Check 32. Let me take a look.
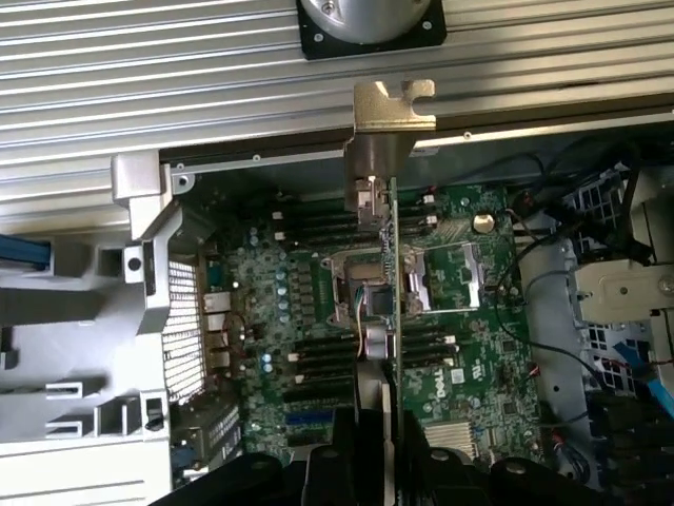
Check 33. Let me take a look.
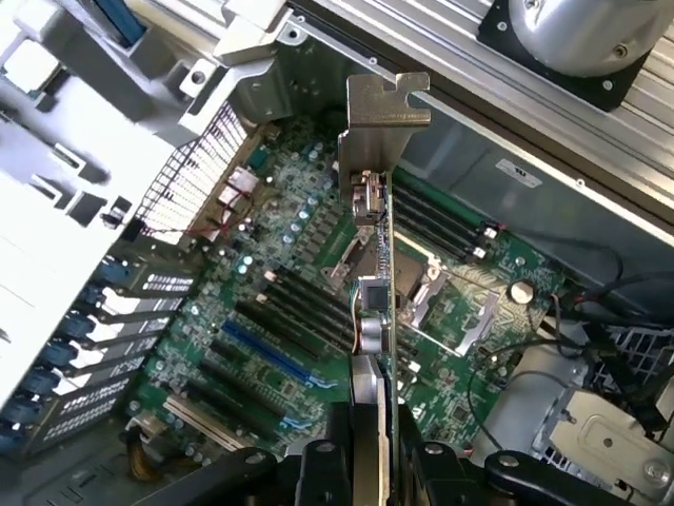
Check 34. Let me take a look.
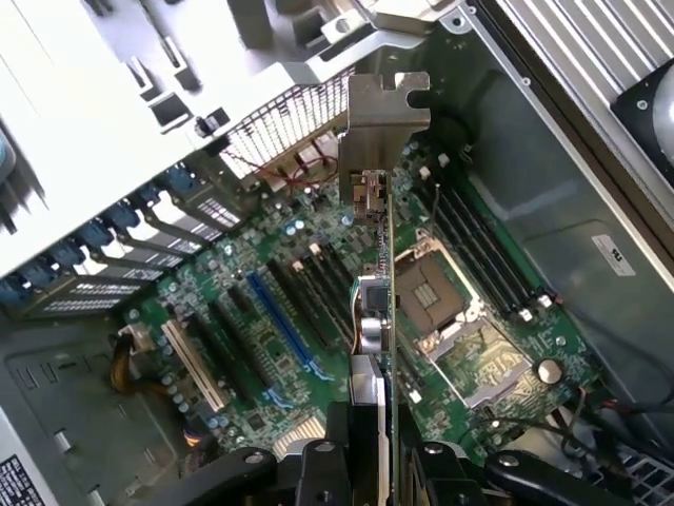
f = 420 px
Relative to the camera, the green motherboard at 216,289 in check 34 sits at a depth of 0.37 metres.
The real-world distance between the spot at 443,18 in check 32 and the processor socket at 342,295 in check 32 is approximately 0.32 metres.
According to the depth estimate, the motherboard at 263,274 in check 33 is 0.38 metres from the camera.
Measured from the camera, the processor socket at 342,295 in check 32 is 0.41 metres away.
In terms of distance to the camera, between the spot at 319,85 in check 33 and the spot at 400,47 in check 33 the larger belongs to the spot at 400,47 in check 33.
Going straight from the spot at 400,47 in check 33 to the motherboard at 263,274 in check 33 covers 0.27 metres.
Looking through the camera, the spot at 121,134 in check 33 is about 0.41 metres away.
